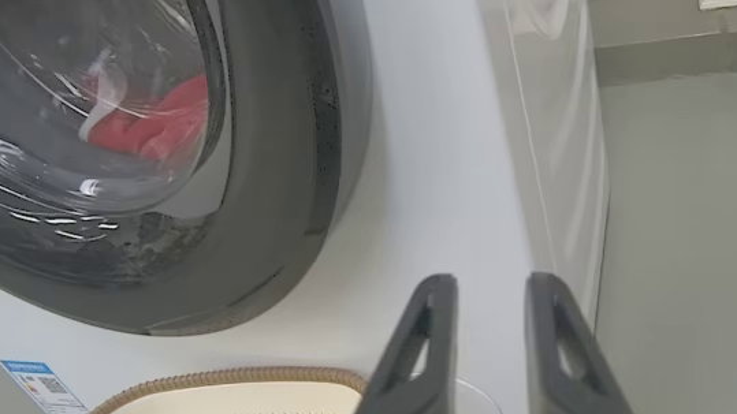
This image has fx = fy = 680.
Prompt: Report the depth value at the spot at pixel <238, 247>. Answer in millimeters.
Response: 427 mm

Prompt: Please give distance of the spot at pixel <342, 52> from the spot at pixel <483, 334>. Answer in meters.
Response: 0.233 m

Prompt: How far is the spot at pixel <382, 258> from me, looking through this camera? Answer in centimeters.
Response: 45.6 cm

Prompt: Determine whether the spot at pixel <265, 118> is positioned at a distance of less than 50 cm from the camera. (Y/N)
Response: Y

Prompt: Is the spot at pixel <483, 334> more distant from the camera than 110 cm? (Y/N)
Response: N

